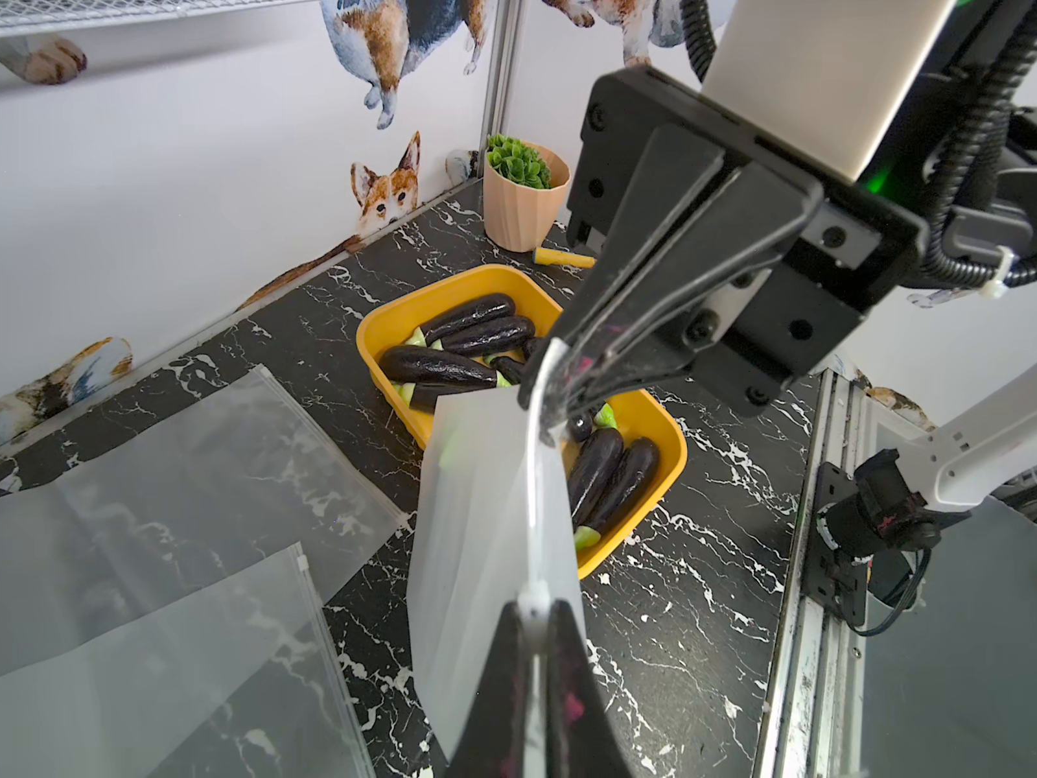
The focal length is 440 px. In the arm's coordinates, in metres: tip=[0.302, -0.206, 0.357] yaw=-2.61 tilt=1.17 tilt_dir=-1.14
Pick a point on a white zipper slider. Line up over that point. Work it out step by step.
White zipper slider: pixel (535, 602)
Going straight down, the gripper lands at: (442, 722)
Gap right in the image ≈ -0.005 m (as if seen from straight overhead; perspective puts the point's pixel right of the landing spot)
Gap up in the image ≈ -0.001 m
Image right, in the arm's axes = (cos(yaw), sin(yaw)) = (cos(-2.61), sin(-2.61)) = (-0.862, -0.507)
Image up, in the arm's axes = (-sin(yaw), cos(yaw)) = (0.507, -0.862)
Move = gap right * image right + gap up * image up = -0.005 * (-0.862, -0.507) + (-0.001) * (0.507, -0.862) = (0.004, 0.003) m
Target = tip + move = (0.302, -0.206) + (0.004, 0.003) = (0.306, -0.203) m
Distance to move = sqrt(0.004^2 + 0.003^2) = 0.005 m
Lined up before moving (within 0.02 m)? 0.005 < 0.02, so yes
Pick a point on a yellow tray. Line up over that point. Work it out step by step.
Yellow tray: pixel (670, 464)
Going straight down, the gripper lands at: (442, 722)
Gap right in the image ≈ 0.222 m
Gap up in the image ≈ 0.219 m
Image right, in the arm's axes = (cos(yaw), sin(yaw)) = (cos(-2.61), sin(-2.61)) = (-0.862, -0.507)
Image up, in the arm's axes = (-sin(yaw), cos(yaw)) = (0.507, -0.862)
Move = gap right * image right + gap up * image up = 0.222 * (-0.862, -0.507) + 0.219 * (0.507, -0.862) = (-0.080, -0.301) m
Target = tip + move = (0.302, -0.206) + (-0.080, -0.301) = (0.222, -0.507) m
Distance to move = sqrt((-0.080)^2 + (-0.301)^2) = 0.311 m
Lined up before moving (within 0.02 m)? 0.311 >= 0.02, so no
